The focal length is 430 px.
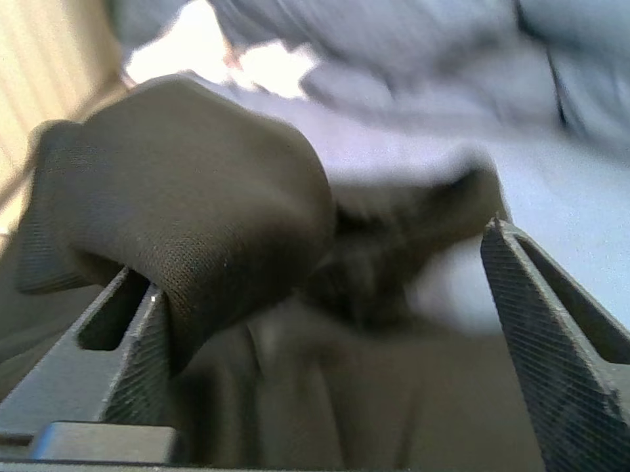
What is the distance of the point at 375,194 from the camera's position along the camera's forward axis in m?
0.431

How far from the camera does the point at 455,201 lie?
378 millimetres

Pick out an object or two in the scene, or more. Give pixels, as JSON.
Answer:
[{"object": "garment", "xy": [182, 196]}]

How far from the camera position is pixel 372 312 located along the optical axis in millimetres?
404

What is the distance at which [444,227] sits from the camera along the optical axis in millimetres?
382

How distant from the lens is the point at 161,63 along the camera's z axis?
89.4 cm
